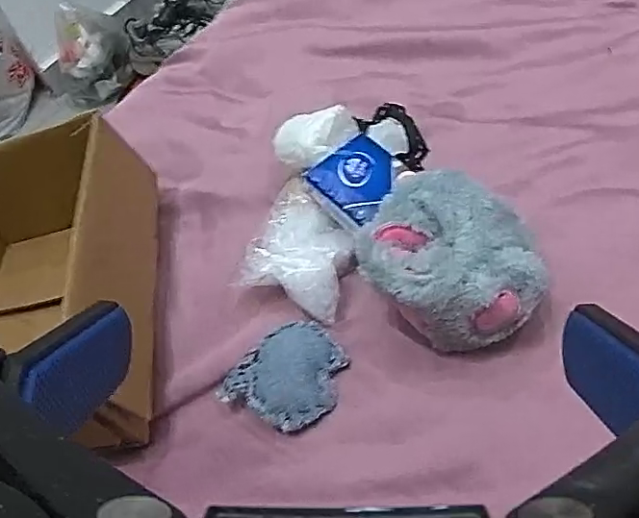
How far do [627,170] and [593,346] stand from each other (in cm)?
30.6

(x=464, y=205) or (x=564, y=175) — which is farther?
(x=564, y=175)

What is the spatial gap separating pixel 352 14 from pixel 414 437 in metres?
0.356

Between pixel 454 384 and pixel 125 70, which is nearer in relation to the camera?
pixel 454 384

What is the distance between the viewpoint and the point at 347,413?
1.234 ft

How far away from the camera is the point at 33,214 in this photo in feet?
1.704

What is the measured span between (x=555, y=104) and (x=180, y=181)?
0.271 metres

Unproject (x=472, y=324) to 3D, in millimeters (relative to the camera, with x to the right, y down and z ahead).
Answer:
(71, 32, 333)

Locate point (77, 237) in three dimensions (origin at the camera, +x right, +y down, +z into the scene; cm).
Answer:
(-13.5, -0.9, 38.9)

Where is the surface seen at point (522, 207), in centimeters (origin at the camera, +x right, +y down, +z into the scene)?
(11.6, -2.8, 40.3)

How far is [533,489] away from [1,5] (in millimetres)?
1412

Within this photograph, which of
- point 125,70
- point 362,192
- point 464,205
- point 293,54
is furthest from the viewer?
point 125,70

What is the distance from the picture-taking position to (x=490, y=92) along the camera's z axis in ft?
1.533

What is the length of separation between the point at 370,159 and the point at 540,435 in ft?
0.614

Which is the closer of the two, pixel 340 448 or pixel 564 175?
pixel 340 448

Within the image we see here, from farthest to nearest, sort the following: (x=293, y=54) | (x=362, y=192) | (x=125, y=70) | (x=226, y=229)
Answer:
(x=125, y=70)
(x=293, y=54)
(x=226, y=229)
(x=362, y=192)

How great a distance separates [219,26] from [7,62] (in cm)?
97.9

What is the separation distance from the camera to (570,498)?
6.3 cm

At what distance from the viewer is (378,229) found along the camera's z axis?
367 mm

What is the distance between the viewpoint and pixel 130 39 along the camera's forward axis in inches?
53.46

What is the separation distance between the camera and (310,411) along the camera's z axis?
0.375 m

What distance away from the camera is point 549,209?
39.4 cm

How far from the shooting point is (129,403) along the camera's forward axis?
0.382 m
